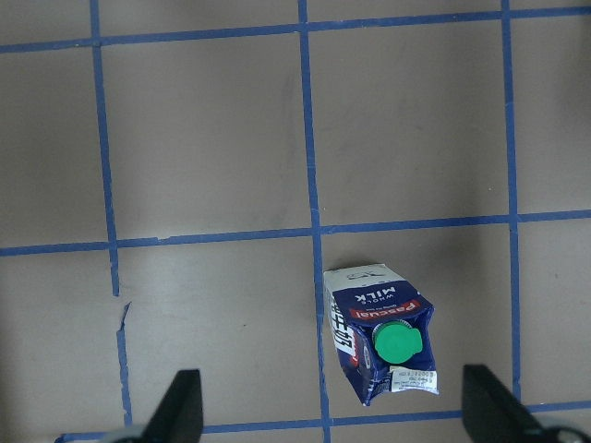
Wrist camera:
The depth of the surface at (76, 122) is 497 millimeters.
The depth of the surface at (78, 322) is 515 millimeters.
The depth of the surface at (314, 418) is 525 millimeters.
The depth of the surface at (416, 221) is 506 millimeters.
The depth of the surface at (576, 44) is 489 millimeters.
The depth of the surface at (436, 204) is 505 millimeters.
